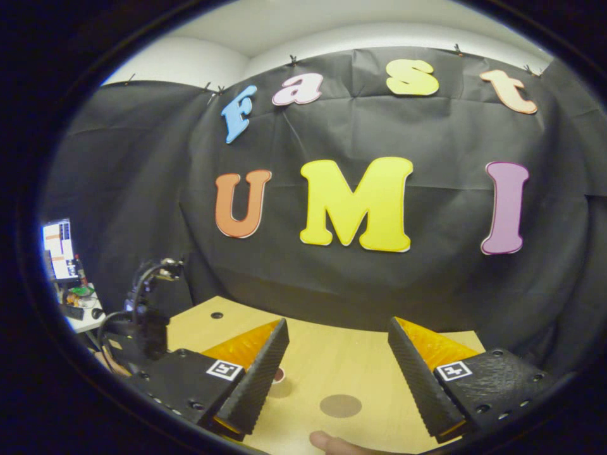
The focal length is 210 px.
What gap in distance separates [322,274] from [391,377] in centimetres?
42.1

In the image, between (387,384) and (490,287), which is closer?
(387,384)

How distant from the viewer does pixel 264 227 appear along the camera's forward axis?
751 millimetres

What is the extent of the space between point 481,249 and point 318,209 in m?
0.523

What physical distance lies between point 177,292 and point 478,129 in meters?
1.504

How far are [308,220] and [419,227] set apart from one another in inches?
13.82

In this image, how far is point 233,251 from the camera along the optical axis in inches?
31.95

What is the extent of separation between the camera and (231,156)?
0.862m

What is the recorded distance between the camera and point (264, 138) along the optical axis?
30.87 inches

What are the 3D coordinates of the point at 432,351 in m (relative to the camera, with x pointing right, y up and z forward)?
(0.066, -0.078, 0.075)

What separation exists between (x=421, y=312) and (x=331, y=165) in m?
0.611

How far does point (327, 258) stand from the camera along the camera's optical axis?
637 mm

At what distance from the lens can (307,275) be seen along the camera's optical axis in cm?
66.7

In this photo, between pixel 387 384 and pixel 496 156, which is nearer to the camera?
pixel 387 384

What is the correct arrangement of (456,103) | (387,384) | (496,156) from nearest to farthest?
(387,384) → (496,156) → (456,103)

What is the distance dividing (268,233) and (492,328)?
89.5cm

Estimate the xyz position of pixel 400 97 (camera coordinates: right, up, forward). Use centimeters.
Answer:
(32.4, 55.5, 54.3)

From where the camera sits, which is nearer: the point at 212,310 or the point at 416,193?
the point at 416,193

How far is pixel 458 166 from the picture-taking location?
446mm

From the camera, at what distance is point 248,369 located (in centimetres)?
7.6

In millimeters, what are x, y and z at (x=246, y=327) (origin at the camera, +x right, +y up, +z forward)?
(-225, -403, 639)

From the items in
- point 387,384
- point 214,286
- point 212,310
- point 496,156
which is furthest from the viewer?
point 214,286

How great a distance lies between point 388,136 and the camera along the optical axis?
22.05 inches
